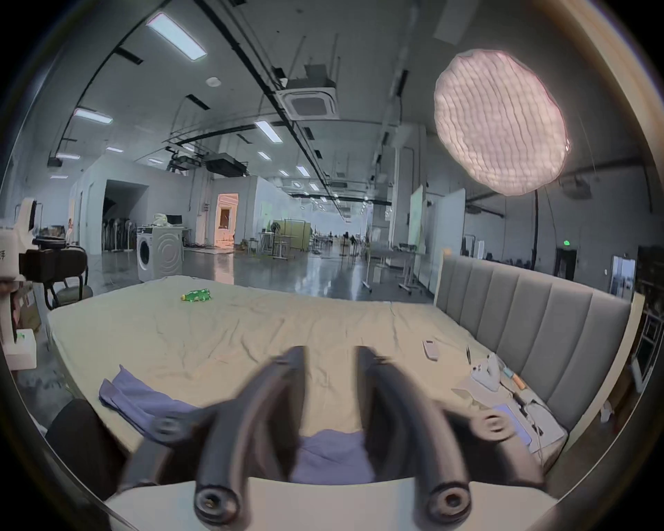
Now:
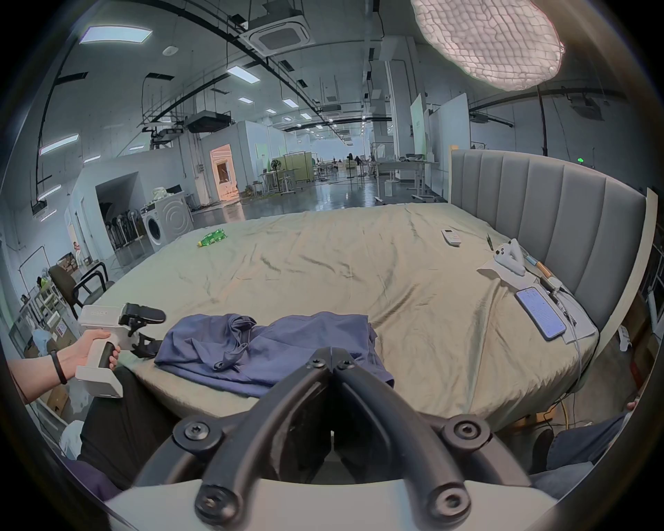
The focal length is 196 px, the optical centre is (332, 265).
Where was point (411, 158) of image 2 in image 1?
[403, 248]
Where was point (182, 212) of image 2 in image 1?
[175, 247]
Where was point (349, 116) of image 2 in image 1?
[352, 195]
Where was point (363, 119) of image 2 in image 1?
[365, 200]
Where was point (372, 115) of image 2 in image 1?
[374, 198]
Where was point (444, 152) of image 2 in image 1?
[436, 245]
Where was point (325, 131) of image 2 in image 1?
[328, 205]
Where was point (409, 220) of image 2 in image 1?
[393, 324]
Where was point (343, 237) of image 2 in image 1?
[325, 336]
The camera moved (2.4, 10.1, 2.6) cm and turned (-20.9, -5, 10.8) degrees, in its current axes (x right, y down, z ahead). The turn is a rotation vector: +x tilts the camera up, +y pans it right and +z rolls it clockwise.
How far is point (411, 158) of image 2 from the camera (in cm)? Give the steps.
In image 1: (403, 248)
Lens distortion: too large to triangulate
Estimated depth ≈ 306.0 cm
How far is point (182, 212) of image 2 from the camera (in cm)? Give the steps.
In image 1: (175, 247)
Lens distortion: too large to triangulate
Estimated depth ≈ 231.4 cm
